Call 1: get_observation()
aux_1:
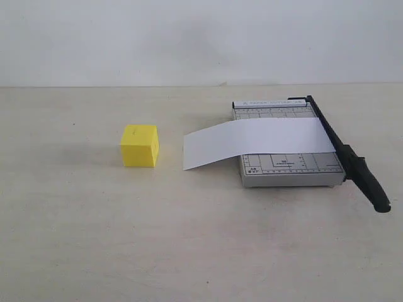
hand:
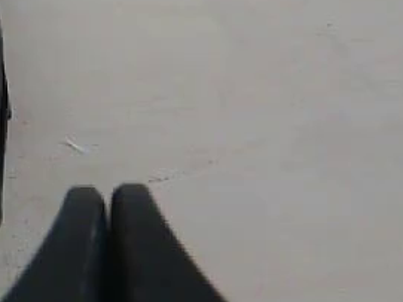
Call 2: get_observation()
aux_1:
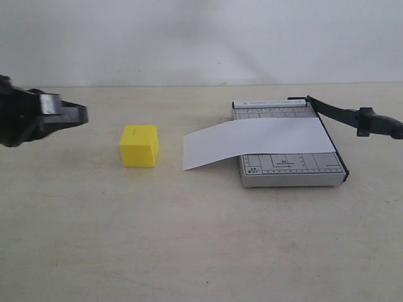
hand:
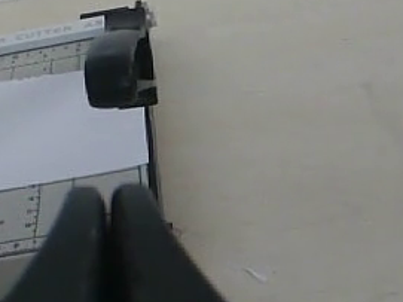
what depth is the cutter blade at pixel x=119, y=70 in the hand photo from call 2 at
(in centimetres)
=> 25.6 cm
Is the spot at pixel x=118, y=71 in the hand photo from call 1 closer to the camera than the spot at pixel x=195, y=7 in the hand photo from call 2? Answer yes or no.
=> Yes
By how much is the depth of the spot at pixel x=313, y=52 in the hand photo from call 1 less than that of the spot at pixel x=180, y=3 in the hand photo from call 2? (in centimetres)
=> 22.2 cm
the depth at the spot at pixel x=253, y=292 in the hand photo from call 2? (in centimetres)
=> 40.9 cm
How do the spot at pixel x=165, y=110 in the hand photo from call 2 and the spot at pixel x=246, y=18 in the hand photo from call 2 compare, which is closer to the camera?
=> The spot at pixel x=165, y=110 in the hand photo from call 2
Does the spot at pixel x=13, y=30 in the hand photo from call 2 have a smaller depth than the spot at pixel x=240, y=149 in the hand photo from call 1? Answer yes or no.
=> No
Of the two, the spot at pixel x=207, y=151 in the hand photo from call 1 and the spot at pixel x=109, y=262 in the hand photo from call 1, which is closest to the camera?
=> The spot at pixel x=109, y=262 in the hand photo from call 1
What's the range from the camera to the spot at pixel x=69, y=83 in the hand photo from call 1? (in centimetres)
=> 41.4 cm
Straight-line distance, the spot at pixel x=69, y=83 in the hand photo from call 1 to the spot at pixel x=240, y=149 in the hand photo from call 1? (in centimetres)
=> 10.7 cm
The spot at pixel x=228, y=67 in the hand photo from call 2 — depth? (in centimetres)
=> 56.9 cm
